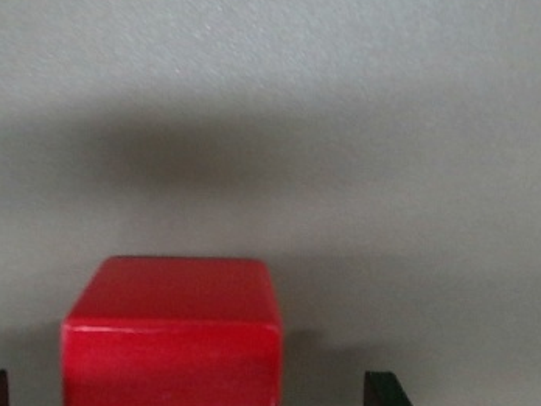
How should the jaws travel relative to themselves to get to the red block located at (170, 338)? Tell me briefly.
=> Head 0.1 inches left, 1.0 inches up and 1.2 inches back.
